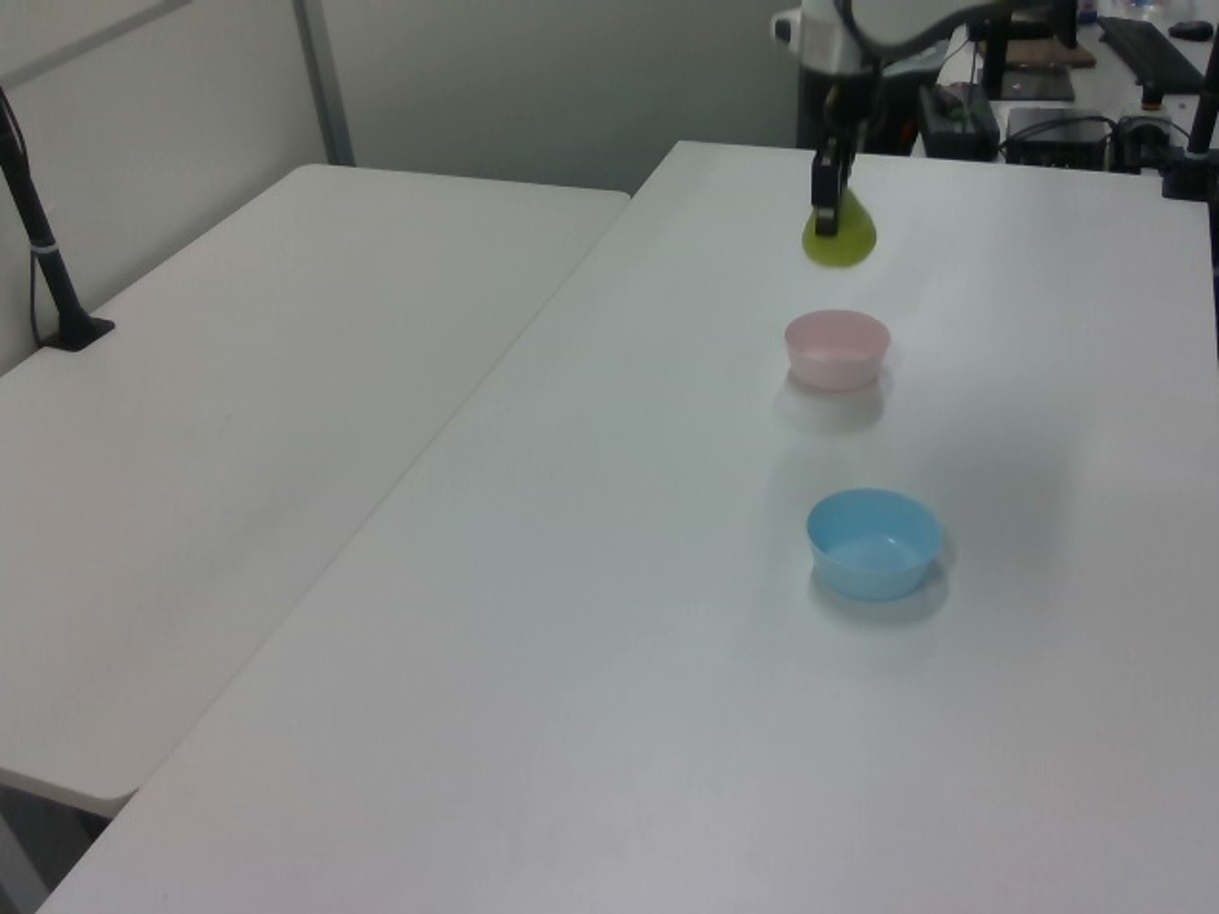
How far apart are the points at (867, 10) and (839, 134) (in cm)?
19.6
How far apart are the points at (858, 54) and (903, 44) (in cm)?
12.8
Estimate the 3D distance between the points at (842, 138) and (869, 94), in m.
0.048
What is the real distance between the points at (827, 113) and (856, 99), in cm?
3.0
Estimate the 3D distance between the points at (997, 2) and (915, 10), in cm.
6.3
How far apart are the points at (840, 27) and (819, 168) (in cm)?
13.3
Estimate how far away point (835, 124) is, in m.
1.141
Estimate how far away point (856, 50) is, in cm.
108.6
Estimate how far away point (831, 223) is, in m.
1.217
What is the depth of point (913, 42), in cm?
96.2
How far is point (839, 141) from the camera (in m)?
1.150
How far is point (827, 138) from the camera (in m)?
1.152
